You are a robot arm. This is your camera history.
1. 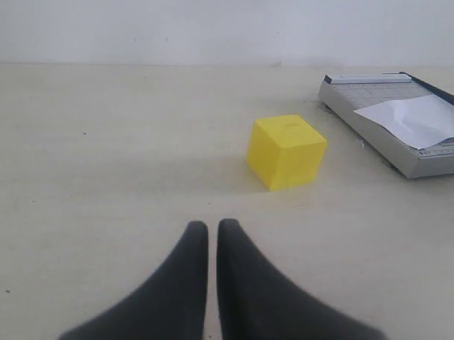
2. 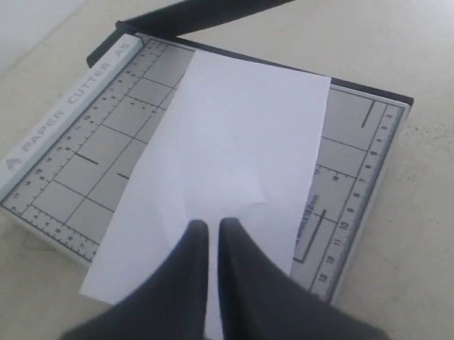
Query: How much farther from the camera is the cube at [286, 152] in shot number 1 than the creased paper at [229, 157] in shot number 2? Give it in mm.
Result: 158 mm
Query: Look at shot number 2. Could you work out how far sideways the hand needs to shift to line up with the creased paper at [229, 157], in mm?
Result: 8 mm to the right
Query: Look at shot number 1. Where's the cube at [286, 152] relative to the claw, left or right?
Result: right
